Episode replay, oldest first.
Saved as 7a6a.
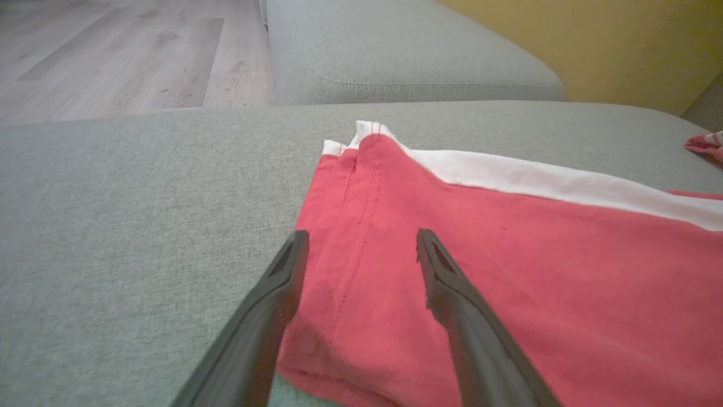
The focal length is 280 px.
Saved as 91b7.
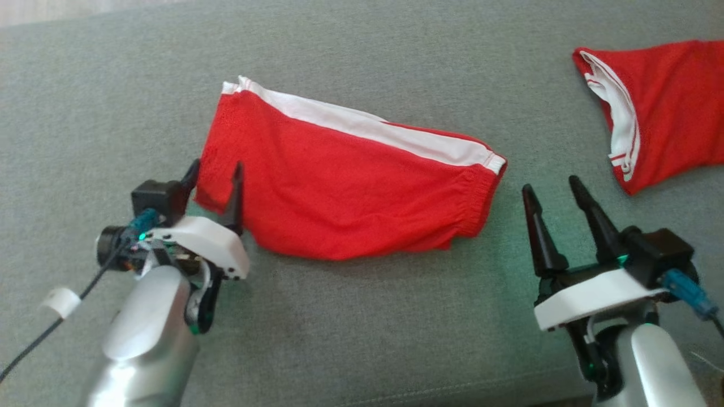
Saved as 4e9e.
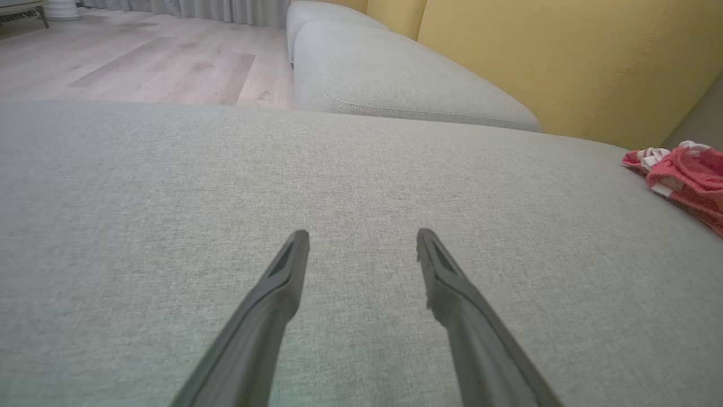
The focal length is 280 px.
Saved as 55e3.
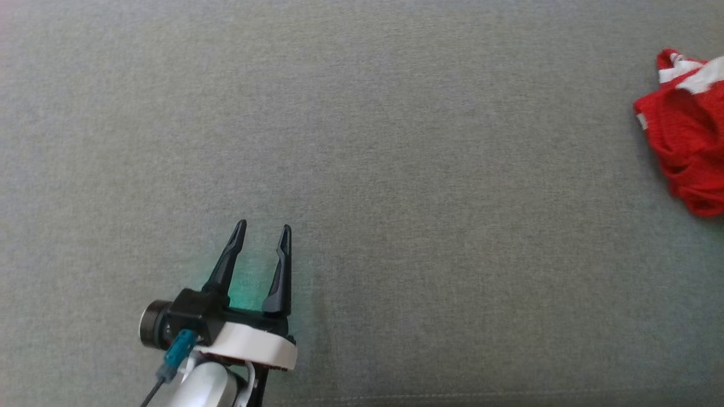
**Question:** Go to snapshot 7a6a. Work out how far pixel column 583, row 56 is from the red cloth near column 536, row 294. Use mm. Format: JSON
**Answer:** {"answer_mm": 685}

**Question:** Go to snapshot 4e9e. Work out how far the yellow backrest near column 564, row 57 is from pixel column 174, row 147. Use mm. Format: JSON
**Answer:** {"answer_mm": 838}

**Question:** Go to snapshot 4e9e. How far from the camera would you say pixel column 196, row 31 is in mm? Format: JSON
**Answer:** {"answer_mm": 2269}

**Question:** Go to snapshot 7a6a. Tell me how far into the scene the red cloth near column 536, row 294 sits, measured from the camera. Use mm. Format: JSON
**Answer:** {"answer_mm": 125}

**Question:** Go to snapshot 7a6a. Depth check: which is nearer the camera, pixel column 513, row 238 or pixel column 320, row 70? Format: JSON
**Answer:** {"answer": "pixel column 513, row 238"}

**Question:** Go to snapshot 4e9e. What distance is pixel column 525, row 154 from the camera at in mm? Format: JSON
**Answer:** {"answer_mm": 327}

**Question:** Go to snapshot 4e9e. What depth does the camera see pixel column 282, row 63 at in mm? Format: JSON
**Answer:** {"answer_mm": 1870}

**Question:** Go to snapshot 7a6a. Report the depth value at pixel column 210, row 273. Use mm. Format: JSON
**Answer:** {"answer_mm": 129}

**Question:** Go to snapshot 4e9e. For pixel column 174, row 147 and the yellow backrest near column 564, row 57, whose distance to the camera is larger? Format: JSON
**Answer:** {"answer": "yellow backrest near column 564, row 57"}

